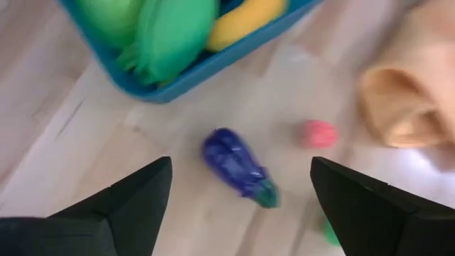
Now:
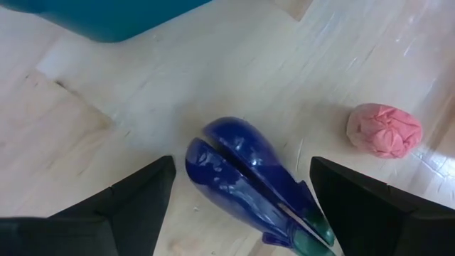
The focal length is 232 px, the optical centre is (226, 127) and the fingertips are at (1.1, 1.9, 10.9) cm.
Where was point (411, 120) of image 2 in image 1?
[329, 126]
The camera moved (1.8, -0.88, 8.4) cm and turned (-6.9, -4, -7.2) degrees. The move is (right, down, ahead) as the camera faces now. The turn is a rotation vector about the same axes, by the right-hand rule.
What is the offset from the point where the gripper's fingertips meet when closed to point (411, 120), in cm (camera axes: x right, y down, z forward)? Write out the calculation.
Same point in image 1: (329, 126)
Lens distortion: small
Corrected for the turn = (329, 126) rotated by (6.9, 4, 7.2) degrees = (351, 112)
Disparity in x = 351 - 411 = -60 px
Pixels from centre = 351 - 226 = 125 px
Depth = (focal length * move right - pixels from centre * move ahead) / disparity = (232 * 1.8 - 125 * 8.4) / (-60) = (417.6 - 1050) / (-60) = -632.4 / (-60) = 10.5 cm
Right of the camera = (x - centre x) * depth / focal length = (411 - 226) * 10.5 / 232 = 8.4 cm
Down from the camera = (y - centre y) * depth / focal length = (120 - 127) * 10.5 / 232 = -0.3 cm
Offset = (right, down, depth) - fingertips = (8.4, -0.3, 10.5) - (1.1, 1.9, 10.9) = (7.3, -2.2, -0.4) cm
Between the fingers? no
